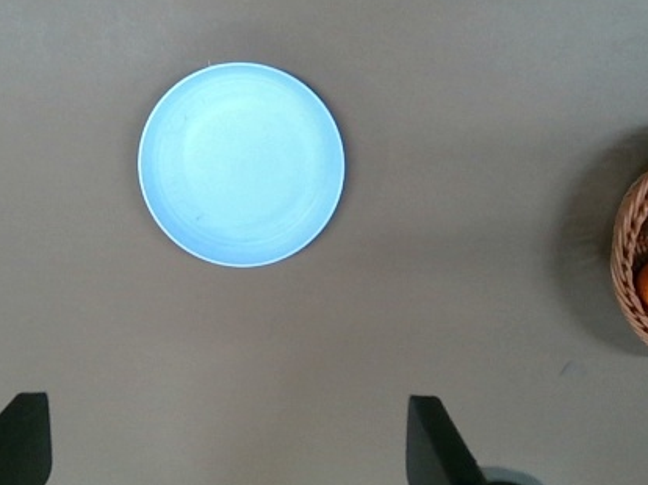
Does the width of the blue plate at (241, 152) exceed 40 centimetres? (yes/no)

No

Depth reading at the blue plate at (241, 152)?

59.7 centimetres

